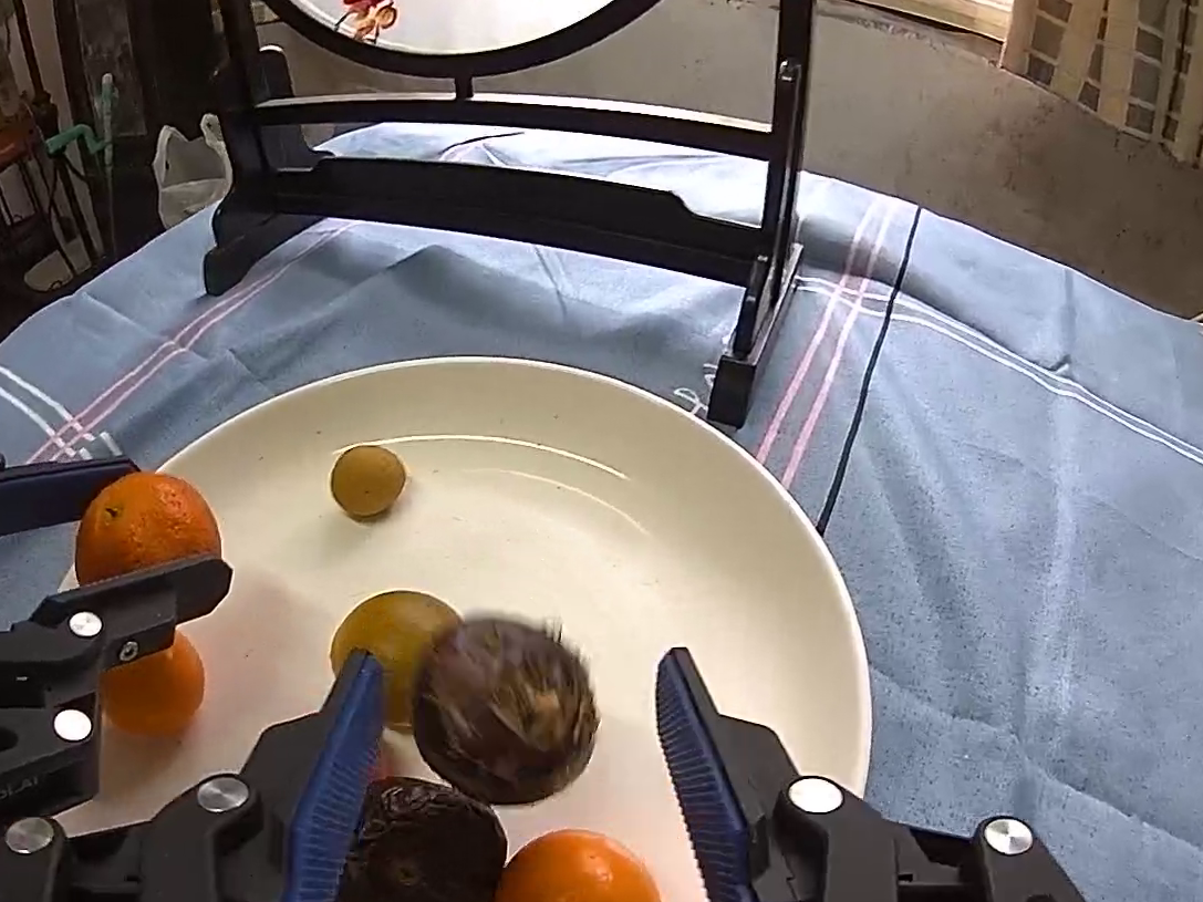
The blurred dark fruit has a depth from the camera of 136 mm.
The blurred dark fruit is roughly 41 mm across.
